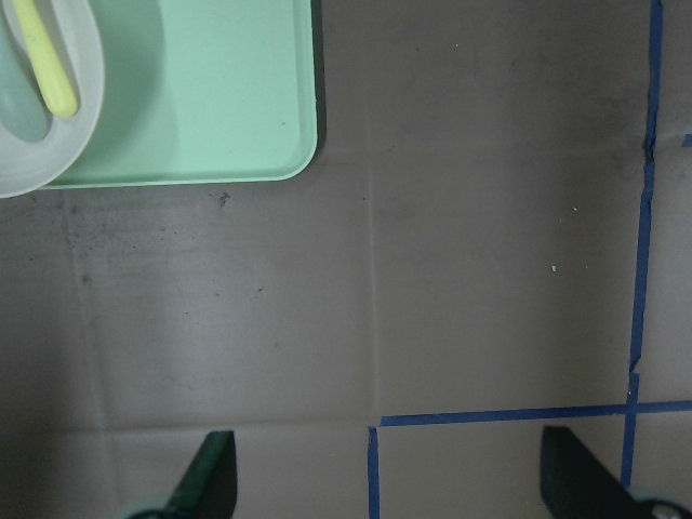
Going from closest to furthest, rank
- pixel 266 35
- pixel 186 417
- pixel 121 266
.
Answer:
pixel 266 35
pixel 121 266
pixel 186 417

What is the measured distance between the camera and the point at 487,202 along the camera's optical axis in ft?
1.386

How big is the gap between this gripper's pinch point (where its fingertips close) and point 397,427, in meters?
0.321

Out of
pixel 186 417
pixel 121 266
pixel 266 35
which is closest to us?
pixel 266 35

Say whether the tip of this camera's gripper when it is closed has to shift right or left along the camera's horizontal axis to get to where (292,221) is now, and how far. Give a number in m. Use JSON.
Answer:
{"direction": "left", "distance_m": 0.058}

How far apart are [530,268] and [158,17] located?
365 millimetres

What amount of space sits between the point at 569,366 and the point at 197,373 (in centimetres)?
33.6

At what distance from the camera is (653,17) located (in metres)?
0.394

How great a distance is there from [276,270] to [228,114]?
0.134 m

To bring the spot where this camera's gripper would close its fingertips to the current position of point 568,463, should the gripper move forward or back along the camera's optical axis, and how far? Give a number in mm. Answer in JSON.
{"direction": "back", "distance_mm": 33}

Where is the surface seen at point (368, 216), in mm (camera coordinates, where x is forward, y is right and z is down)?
(423, 17, -37)

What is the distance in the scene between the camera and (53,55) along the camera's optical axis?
0.372m

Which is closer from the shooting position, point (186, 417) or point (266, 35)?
point (266, 35)

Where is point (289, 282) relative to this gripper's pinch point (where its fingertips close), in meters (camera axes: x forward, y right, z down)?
(0.273, -0.062, -0.039)

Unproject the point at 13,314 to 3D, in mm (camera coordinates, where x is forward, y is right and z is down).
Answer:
(433, -289, 46)

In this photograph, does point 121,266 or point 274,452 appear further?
point 274,452

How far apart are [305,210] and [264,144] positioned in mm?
63

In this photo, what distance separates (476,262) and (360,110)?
16.1 cm

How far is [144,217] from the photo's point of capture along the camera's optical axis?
419mm

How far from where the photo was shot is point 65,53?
1.254 feet

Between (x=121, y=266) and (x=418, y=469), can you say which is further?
(x=418, y=469)

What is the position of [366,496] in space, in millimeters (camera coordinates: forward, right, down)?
(479, 18, 225)

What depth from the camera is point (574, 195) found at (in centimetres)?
42.3

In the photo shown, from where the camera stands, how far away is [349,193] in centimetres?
41.8

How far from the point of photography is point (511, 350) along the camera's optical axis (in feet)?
1.481

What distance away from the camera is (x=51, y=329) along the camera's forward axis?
17.17 inches
